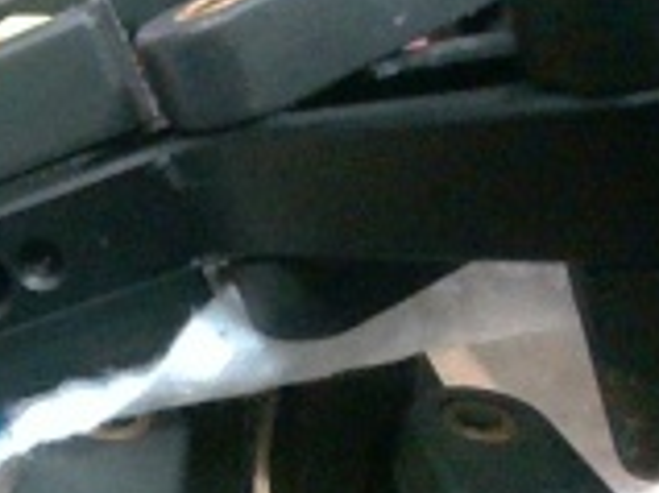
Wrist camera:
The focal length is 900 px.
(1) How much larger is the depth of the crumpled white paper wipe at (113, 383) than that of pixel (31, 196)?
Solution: 2.2 cm
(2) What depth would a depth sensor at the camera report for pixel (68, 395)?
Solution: 8.8 cm
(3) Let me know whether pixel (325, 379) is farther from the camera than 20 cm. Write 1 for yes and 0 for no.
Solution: 0
